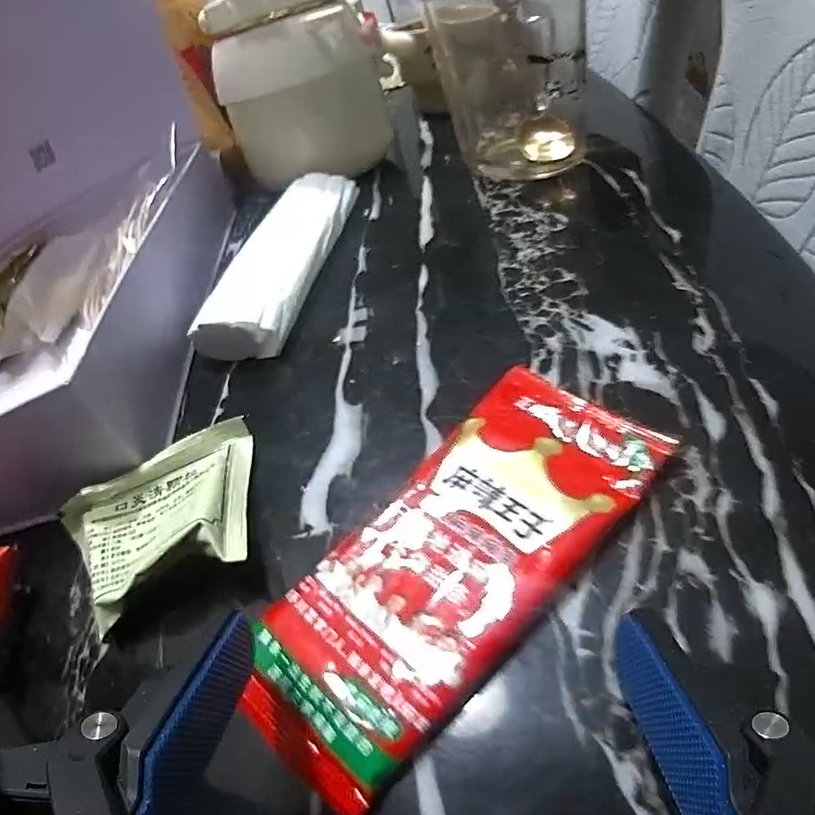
> How wide does the long red packet measure?
Roughly 4.9 centimetres
